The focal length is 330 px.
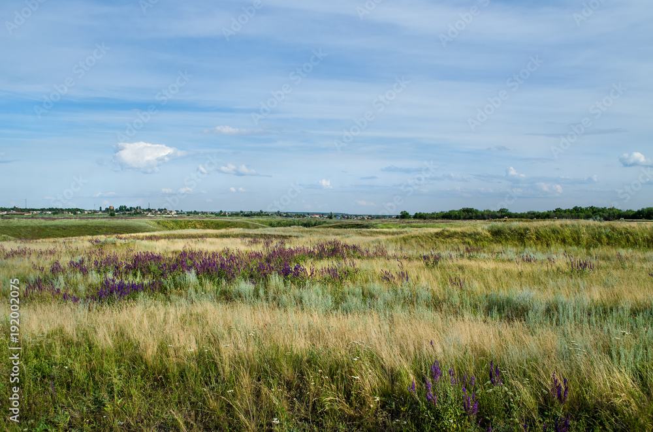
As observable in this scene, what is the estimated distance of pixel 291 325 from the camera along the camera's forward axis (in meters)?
4.19

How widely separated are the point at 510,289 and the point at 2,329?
329 inches

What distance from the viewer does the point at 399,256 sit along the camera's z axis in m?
13.0

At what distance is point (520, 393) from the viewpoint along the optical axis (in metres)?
2.78

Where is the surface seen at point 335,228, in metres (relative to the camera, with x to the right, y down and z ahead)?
(1.73, 2.33, 61.28)

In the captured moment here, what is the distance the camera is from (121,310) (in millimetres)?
5895

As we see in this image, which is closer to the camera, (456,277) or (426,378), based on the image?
(426,378)

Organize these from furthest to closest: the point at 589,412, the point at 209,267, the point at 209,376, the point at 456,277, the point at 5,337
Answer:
the point at 209,267, the point at 456,277, the point at 5,337, the point at 209,376, the point at 589,412

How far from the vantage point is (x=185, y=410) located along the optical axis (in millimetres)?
2859

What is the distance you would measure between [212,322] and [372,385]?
8.46 feet

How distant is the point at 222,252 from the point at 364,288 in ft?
25.2

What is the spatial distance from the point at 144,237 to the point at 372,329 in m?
31.9

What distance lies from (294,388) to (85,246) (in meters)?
20.5

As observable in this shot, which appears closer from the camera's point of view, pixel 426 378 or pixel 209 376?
pixel 426 378

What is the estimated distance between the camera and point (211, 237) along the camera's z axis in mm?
30781

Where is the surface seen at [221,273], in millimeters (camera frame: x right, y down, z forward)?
(-2908, 1593, 9234)

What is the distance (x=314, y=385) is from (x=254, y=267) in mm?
7027

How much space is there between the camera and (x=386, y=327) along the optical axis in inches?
159

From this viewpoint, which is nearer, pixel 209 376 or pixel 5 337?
pixel 209 376

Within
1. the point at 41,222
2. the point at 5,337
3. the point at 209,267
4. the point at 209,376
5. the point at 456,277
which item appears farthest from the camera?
the point at 41,222

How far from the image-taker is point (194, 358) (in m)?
3.59

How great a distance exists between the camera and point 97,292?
23.8 ft

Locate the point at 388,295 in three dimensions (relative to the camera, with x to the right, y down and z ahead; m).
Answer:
(1.16, 1.49, 6.30)
